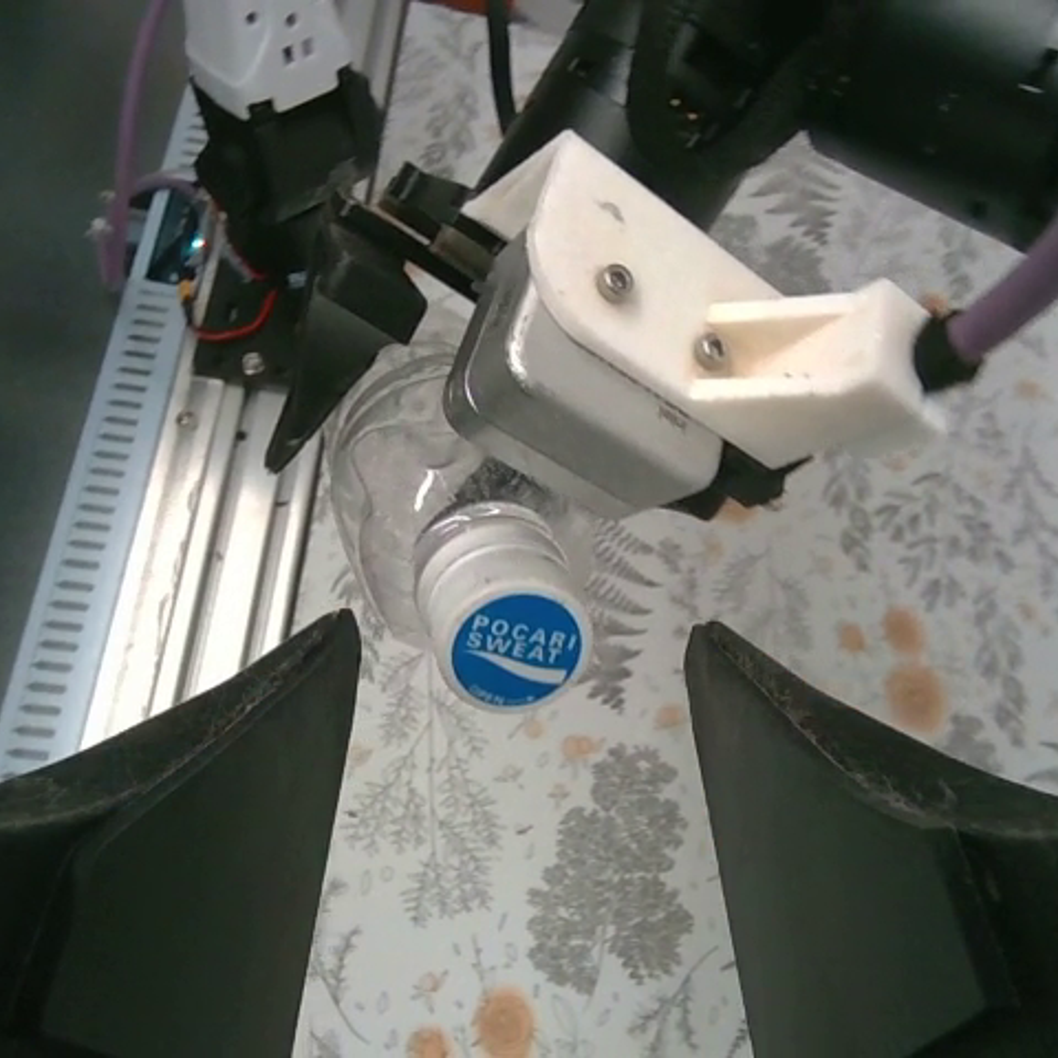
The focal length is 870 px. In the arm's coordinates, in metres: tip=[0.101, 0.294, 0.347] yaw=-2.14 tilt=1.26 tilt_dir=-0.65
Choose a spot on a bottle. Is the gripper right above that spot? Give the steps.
Bottle: pixel (468, 556)
Spot straight below the gripper: (510, 647)
Error right in the image ≈ -0.008 m
Error up in the image ≈ 0.016 m
Image right, in the arm's axes = (cos(yaw), sin(yaw)) = (cos(-2.14), sin(-2.14)) = (-0.539, -0.842)
Image up, in the arm's axes = (-sin(yaw), cos(yaw)) = (0.842, -0.539)
Move = error right · image right + error up · image up = -0.008 · (-0.539, -0.842) + 0.016 · (0.842, -0.539) = (0.018, -0.002) m
New position = tip + move = (0.101, 0.294) + (0.018, -0.002) = (0.119, 0.292) m
Distance to move = √(0.018² + (-0.002)²) = 0.018 m
Lined up (within 0.02 m)? 0.018 < 0.02, so yes
